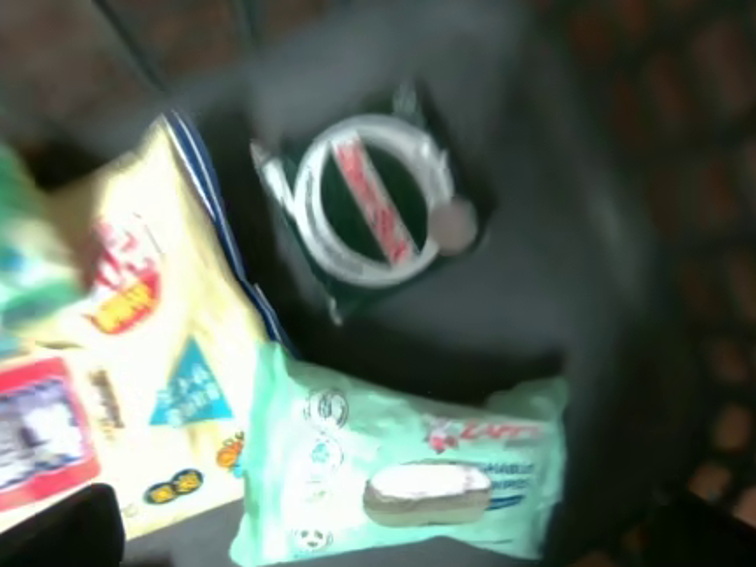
[request] Numbering the items starting from the image's left edge, which gets number 1, the yellow packet @ x=171, y=351 or the pale green packet @ x=407, y=474?
[reply] the yellow packet
[request] Scanning the gripper left-to-right across the camera view, does it line up with the yellow packet @ x=171, y=351 before or after crossing where it is now?
[reply] before
